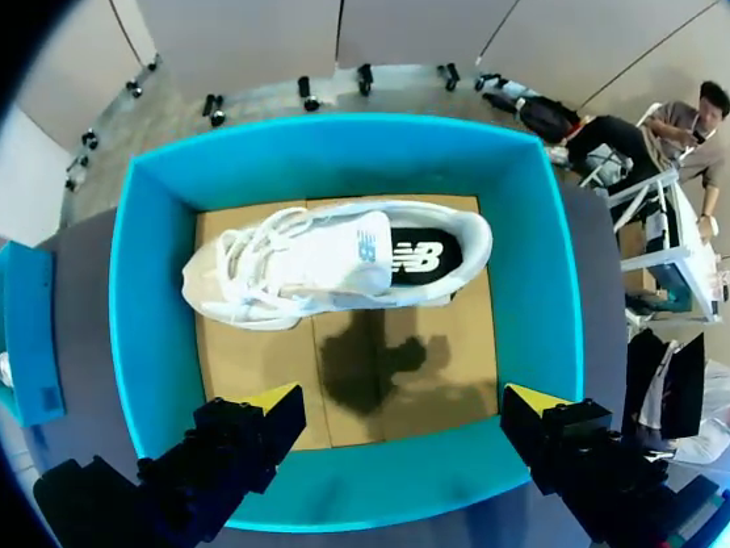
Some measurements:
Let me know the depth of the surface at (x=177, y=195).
Maybe 24 cm.
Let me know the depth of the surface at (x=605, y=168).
Maybe 127 cm.
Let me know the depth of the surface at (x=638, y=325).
Maybe 105 cm.
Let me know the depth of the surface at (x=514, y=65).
Maybe 107 cm.
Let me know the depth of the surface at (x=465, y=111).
Maybe 129 cm.
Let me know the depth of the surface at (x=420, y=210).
Maybe 23 cm.
